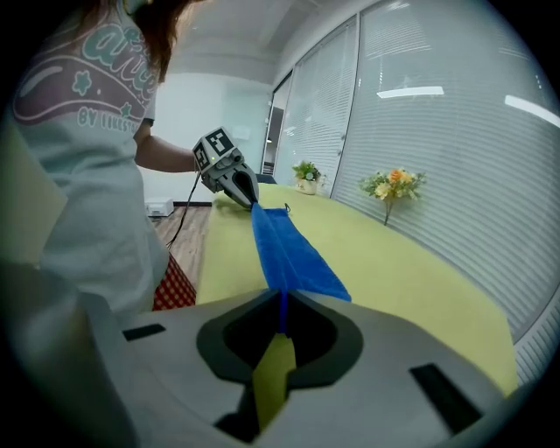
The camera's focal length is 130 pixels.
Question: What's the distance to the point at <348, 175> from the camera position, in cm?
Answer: 64.6cm

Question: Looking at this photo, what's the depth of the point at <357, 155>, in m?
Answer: 0.584m

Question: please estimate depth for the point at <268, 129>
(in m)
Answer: 2.082m

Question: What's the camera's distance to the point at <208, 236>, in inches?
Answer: 8.0in

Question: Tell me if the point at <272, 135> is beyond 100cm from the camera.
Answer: yep

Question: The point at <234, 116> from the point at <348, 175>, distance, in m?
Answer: 2.322m

